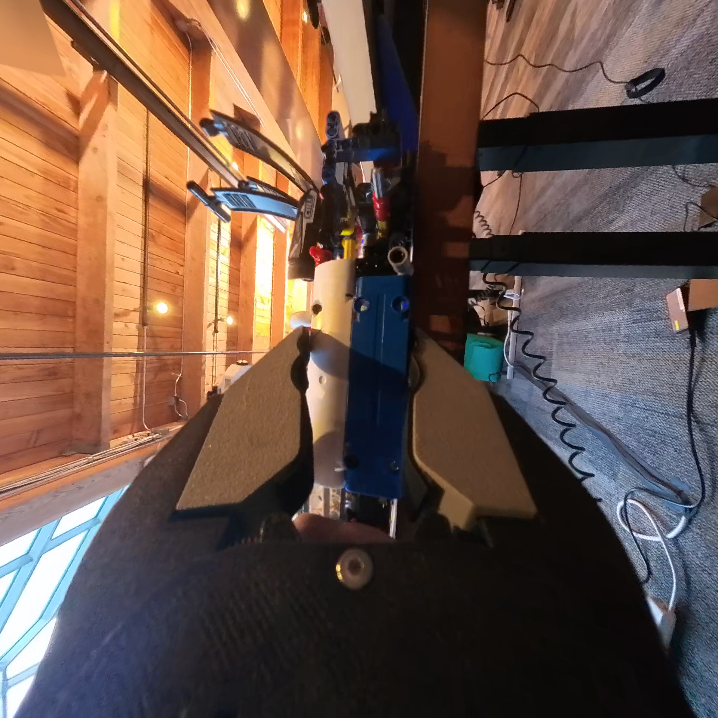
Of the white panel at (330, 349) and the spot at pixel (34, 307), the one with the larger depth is the spot at pixel (34, 307).
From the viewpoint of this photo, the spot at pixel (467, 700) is four centimetres away.
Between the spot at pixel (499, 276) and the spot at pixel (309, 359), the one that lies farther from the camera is the spot at pixel (499, 276).
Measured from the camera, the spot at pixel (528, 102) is one hundred eighty centimetres away.
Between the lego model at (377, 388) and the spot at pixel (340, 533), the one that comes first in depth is the spot at pixel (340, 533).
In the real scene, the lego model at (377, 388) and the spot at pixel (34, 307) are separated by three hundred twenty-nine centimetres, point to point.
